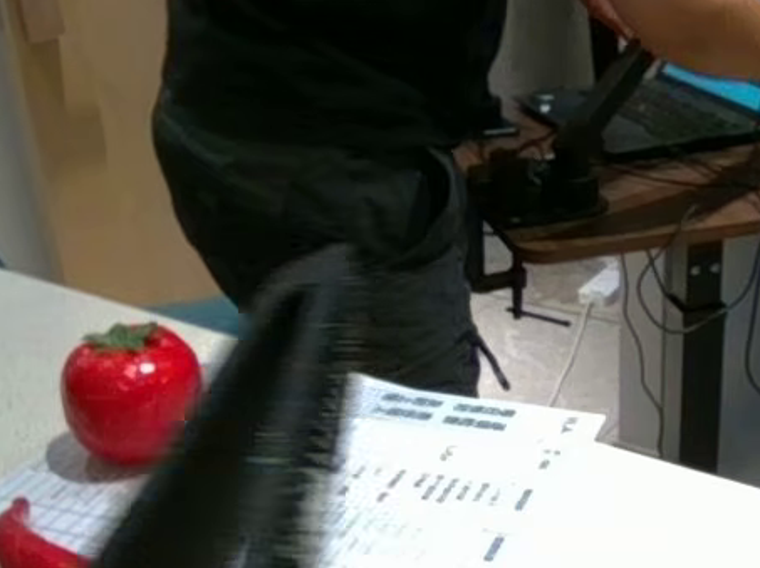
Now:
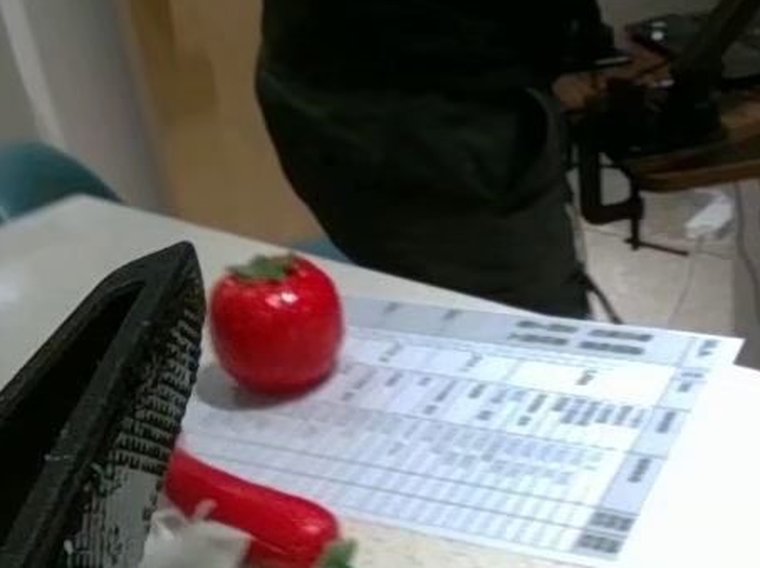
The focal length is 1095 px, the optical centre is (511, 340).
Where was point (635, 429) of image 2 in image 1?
[492, 507]
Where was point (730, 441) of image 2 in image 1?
[585, 520]
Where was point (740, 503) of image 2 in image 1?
out of view
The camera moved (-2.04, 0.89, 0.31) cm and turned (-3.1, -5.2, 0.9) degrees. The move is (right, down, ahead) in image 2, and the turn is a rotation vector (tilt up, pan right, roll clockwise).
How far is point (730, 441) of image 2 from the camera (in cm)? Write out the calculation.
In image 1: (585, 520)
Lens distortion: small
Without the rotation = (585, 520) rotated by (3.1, 5.2, -0.9) degrees = (687, 459)
Parallax in x = 687 - 730 = -43 px
Pixels from centre = 687 - 511 = 176 px
Depth = (focal length * move right - pixels from centre * move ahead) / parallax = (1095 * (-2.04) - 176 * 0.31) / (-43) = (-2233.8 - 54.56) / (-43) = -2288.36 / (-43) = 53.2 cm
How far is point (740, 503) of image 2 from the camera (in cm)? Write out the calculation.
In image 1: out of view, so can't triangulate
Depth by eye: about 49.1 cm
